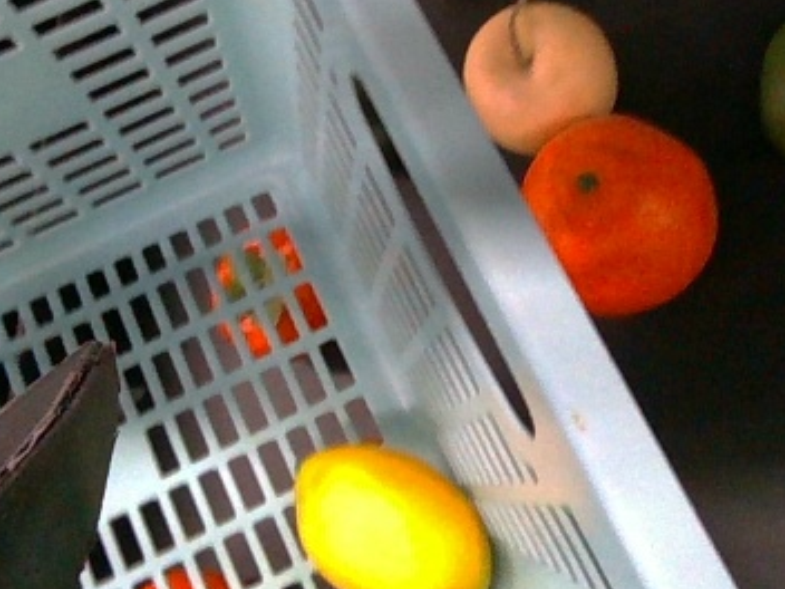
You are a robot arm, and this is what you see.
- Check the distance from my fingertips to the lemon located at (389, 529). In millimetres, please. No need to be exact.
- 249 mm
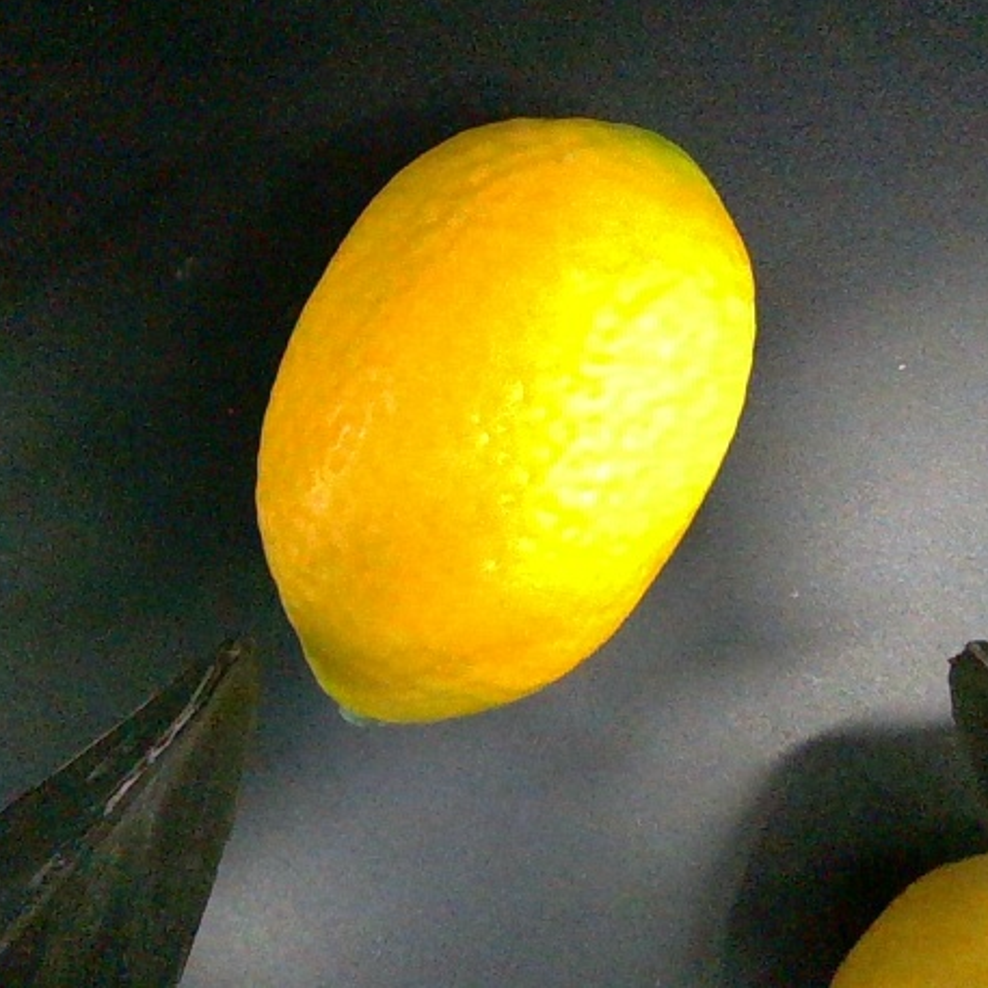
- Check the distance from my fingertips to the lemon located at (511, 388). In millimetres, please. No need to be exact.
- 36 mm
